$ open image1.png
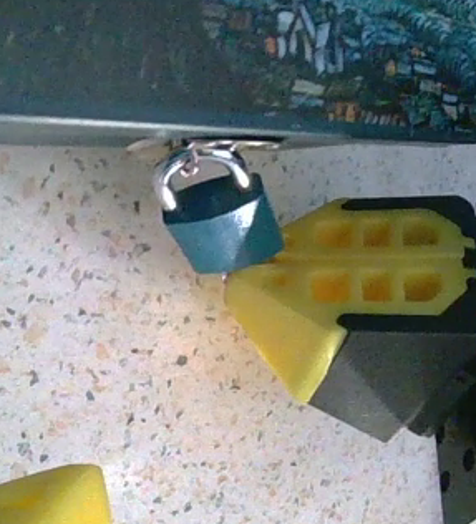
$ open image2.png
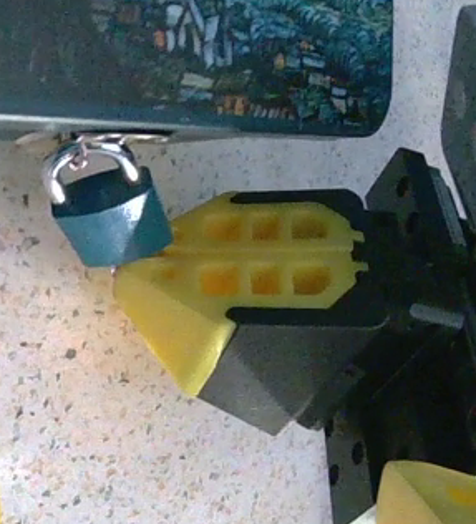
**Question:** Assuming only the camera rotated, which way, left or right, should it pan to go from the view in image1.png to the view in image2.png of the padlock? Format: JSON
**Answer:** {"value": "right"}

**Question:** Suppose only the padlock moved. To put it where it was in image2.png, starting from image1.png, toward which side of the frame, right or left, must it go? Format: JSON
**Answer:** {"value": "left"}

